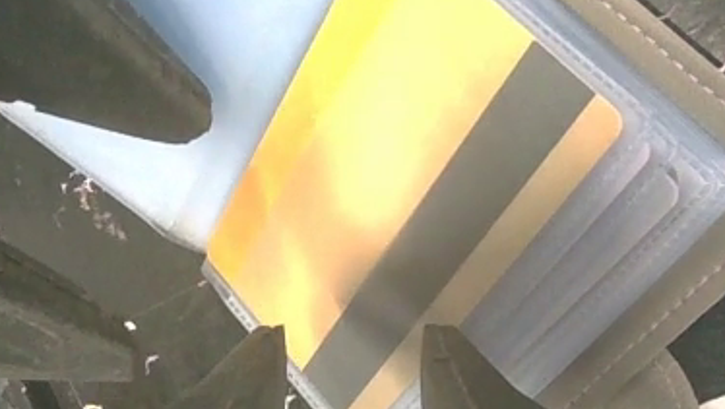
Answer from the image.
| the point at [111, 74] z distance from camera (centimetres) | 15.1 |
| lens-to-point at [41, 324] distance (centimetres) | 12.2 |
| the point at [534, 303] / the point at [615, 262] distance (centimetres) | 1.5 |
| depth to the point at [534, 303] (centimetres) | 13.9 |
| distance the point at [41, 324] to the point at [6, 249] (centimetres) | 1.2 |
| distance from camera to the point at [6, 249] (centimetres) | 12.2 |
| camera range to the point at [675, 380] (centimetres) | 14.7 |
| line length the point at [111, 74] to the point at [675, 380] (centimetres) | 11.4 |
